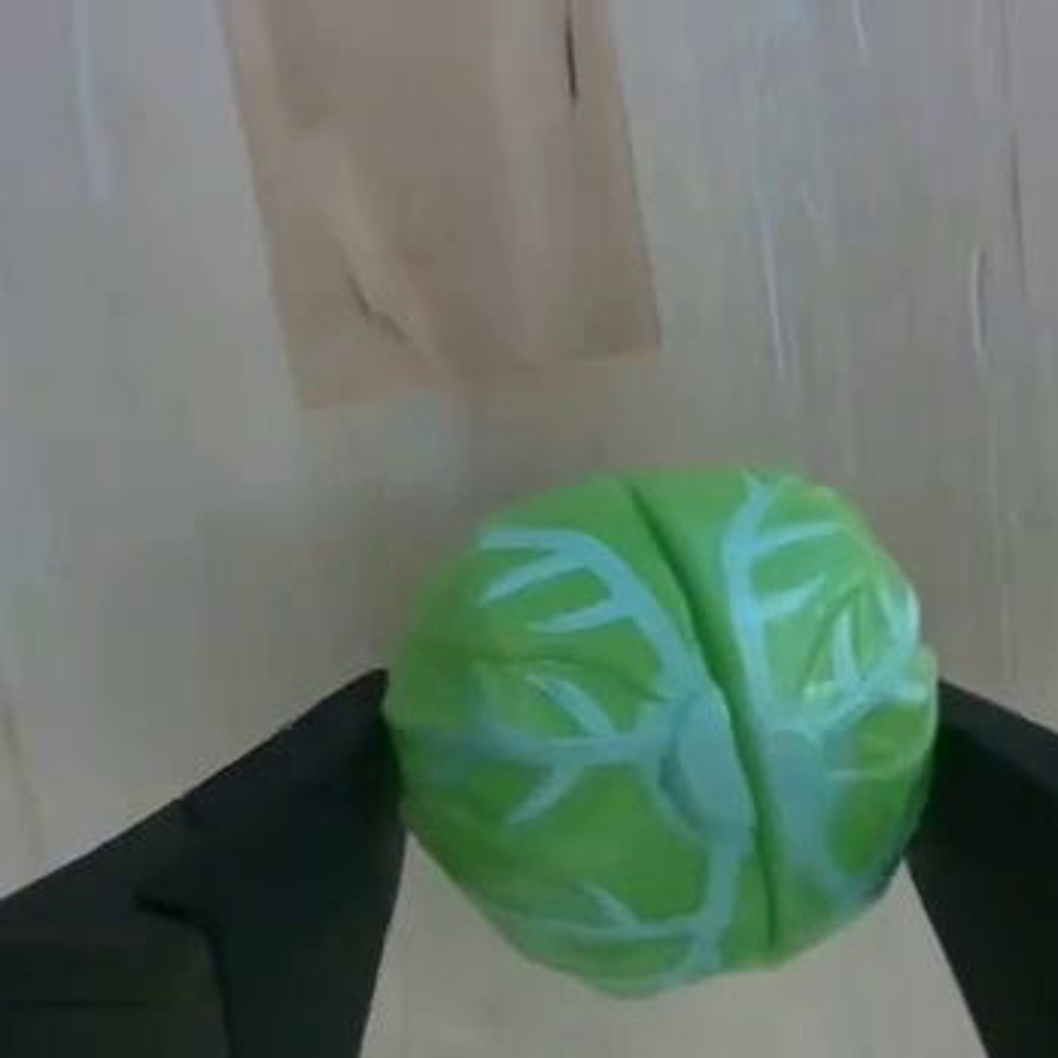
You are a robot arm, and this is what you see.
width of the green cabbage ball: 0.048 metres
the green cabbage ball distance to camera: 0.078 metres
